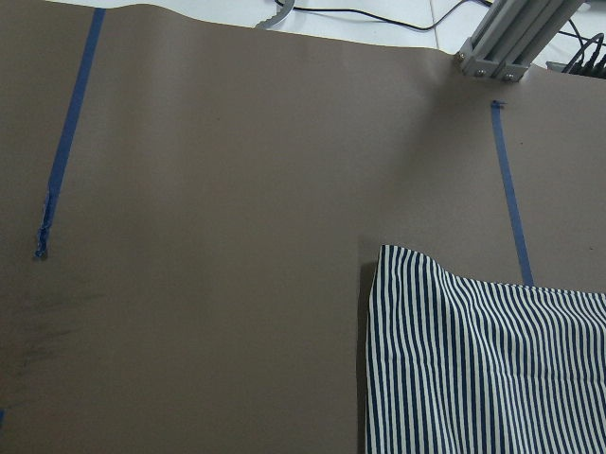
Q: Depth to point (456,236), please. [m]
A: Approx. 0.391 m
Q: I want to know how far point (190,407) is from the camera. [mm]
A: Approx. 302 mm
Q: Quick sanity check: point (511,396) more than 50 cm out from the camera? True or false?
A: False
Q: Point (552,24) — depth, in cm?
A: Approx. 40.9 cm
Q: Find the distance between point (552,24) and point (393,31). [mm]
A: Approx. 259 mm
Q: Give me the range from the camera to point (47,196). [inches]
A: Approx. 13.5 in
